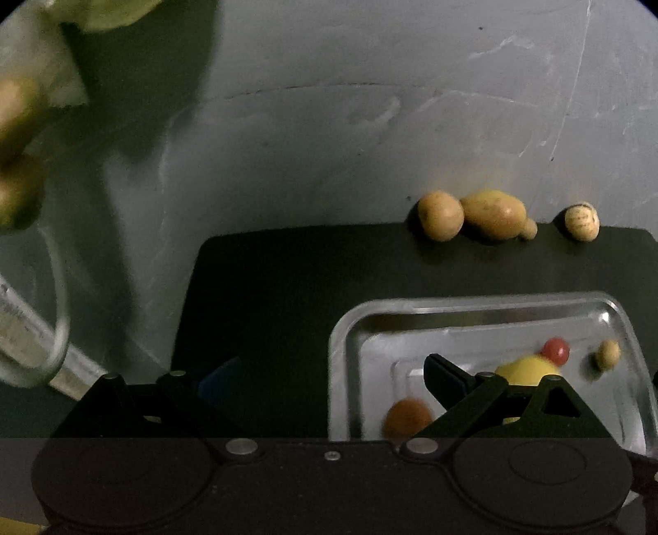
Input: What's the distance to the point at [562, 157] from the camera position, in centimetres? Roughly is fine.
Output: I'd estimate 24 centimetres.
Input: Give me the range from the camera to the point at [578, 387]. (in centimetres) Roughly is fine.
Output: Looks like 19 centimetres.
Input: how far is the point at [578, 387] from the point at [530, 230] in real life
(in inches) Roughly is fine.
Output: Roughly 6 inches in a straight line.
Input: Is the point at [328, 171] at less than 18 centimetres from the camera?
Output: no
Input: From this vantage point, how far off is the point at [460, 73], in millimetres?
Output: I'd say 184 millimetres.
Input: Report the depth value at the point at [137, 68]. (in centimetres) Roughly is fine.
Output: The point at [137, 68] sits about 15 centimetres away.
